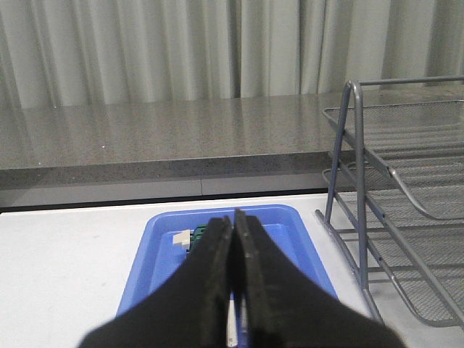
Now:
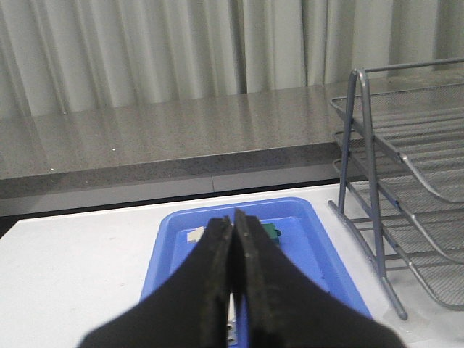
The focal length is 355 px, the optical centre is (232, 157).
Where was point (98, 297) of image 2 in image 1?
[78, 296]
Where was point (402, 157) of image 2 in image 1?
[391, 171]
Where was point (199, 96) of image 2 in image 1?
[193, 98]
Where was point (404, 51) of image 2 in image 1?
[398, 65]
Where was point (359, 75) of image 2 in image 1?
[354, 87]
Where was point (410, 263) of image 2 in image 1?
[392, 277]
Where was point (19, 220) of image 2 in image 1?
[2, 213]
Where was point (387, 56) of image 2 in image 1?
[381, 69]
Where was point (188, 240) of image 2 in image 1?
[174, 242]
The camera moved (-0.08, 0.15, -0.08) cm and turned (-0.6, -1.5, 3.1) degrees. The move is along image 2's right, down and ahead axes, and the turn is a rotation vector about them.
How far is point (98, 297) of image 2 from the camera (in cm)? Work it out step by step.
Match in image 1: (78, 296)
Lens distortion: small
With the camera's turn undone = (78, 296) rotated by (0.6, 1.5, -3.1) degrees = (97, 298)
Shift in x = 97 − 98 = -1 px, too small to triangulate
Depth by eye ≈ 50.8 cm
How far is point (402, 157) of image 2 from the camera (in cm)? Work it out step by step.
Match in image 1: (391, 171)
Lens distortion: small
With the camera's turn undone = (391, 171) rotated by (0.6, 1.5, -3.1) degrees = (403, 158)
Shift in x = 403 − 402 = 1 px, too small to triangulate
Depth by eye ≈ 37.1 cm
